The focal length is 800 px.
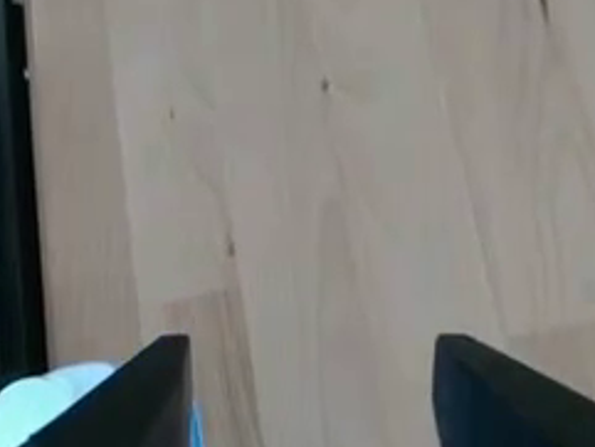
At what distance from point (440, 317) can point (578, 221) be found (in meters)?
0.058

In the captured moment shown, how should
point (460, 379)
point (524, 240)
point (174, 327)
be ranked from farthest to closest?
1. point (174, 327)
2. point (524, 240)
3. point (460, 379)

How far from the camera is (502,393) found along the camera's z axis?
0.087m

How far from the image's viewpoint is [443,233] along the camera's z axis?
29.4cm

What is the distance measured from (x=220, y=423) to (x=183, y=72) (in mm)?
153

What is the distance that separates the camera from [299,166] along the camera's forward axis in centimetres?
32.1

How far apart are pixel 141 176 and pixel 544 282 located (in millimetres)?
173

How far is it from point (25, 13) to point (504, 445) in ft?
1.236

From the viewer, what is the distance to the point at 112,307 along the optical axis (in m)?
0.337

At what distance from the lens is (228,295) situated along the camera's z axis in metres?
0.319

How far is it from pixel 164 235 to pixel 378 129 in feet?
0.329

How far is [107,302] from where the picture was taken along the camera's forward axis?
33.9 cm

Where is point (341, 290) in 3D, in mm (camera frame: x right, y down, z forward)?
(16, 25, 303)

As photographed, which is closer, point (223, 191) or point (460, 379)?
point (460, 379)

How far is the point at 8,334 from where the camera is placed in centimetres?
34.2

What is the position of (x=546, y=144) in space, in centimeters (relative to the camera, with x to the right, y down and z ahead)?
(8.8, -2.8, 28.9)

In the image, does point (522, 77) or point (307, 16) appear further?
point (307, 16)

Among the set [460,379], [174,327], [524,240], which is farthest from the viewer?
[174,327]

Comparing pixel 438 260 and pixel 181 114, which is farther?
pixel 181 114

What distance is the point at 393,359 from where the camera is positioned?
29.0cm

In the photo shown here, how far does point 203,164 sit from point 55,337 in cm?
10.1

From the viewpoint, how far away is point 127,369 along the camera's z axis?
0.288ft

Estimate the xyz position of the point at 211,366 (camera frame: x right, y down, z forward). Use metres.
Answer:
(-0.035, 0.057, 0.314)
